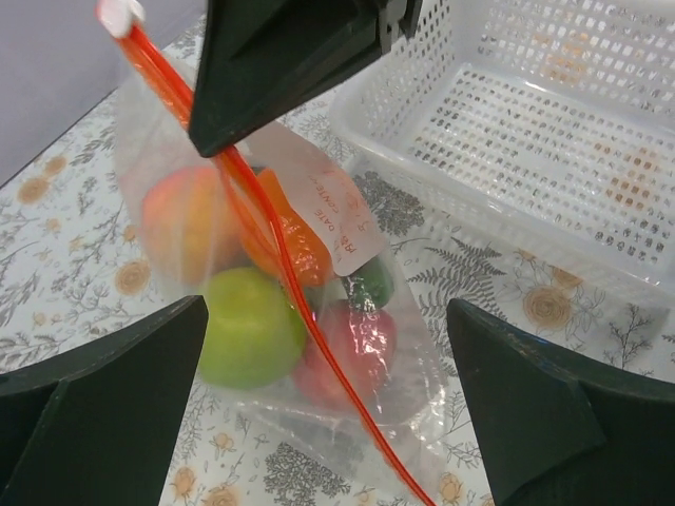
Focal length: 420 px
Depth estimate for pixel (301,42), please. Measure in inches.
5.4 in.

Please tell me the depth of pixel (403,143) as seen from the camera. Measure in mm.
453 mm.

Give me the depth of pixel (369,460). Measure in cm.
33.8 cm.

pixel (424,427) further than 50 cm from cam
Nope.

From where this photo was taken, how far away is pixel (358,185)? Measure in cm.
44.4 cm.

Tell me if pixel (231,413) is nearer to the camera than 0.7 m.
Yep.

